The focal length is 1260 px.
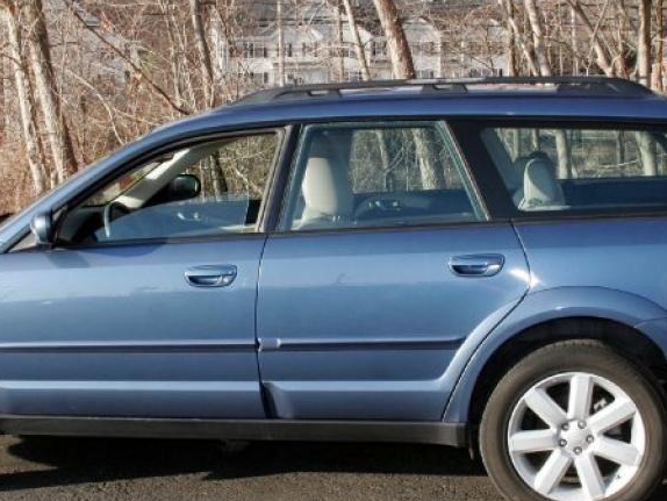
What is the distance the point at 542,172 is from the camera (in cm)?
509

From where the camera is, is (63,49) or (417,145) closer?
(417,145)

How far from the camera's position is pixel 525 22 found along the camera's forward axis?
1543 cm

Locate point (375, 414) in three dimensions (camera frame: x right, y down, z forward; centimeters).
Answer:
(17, 64, 496)

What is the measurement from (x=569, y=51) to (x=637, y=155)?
36.7 feet

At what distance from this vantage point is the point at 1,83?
1561cm

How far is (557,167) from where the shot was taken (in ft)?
16.9

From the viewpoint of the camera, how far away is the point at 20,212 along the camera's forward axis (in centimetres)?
550

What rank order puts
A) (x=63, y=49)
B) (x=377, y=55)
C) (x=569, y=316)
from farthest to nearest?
(x=377, y=55), (x=63, y=49), (x=569, y=316)

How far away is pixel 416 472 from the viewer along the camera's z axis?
5572mm

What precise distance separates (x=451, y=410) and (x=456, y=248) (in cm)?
63

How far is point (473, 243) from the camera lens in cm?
488

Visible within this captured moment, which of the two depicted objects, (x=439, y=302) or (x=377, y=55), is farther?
(x=377, y=55)

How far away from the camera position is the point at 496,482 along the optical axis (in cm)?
490

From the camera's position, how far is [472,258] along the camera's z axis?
4847mm

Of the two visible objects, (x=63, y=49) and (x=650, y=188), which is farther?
(x=63, y=49)

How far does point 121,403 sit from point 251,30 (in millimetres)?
11386

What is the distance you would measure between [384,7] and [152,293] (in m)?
8.32

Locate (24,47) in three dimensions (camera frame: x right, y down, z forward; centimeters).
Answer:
(-332, -219, 1350)

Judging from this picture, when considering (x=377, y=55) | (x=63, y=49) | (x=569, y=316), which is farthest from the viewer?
(x=377, y=55)

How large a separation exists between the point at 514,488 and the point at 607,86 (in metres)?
1.78

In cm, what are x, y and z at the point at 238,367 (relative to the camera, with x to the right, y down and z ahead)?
(-37, 46, 498)

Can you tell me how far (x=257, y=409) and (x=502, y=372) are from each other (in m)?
0.98
